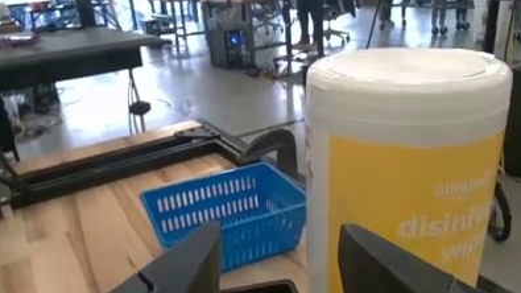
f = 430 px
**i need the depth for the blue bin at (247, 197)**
20.1 in.

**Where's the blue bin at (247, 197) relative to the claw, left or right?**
Left.

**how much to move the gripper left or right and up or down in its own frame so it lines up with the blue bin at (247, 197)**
Left 0.5 in, then down 6.3 in.

